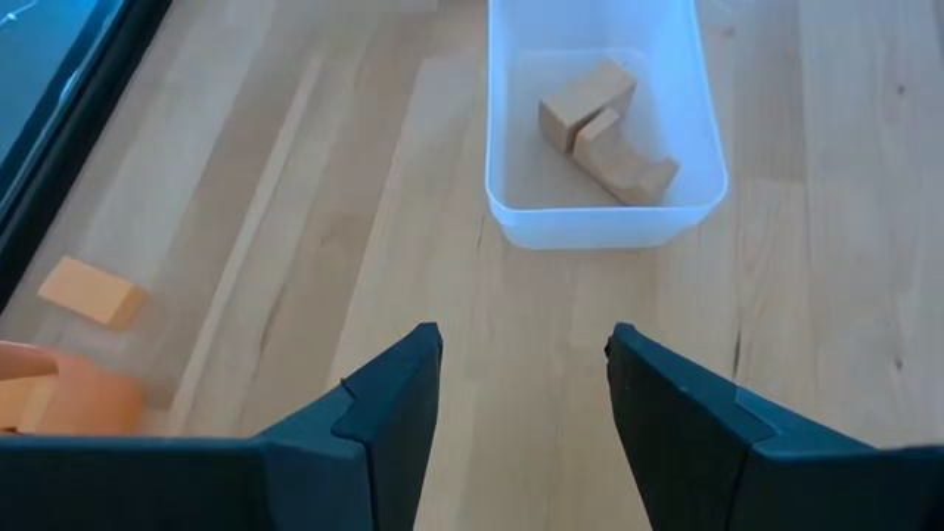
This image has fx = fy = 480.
the orange block at pixel (86, 289) - width: 2.9 cm
the orange block at pixel (86, 289) camera depth: 31.2 cm
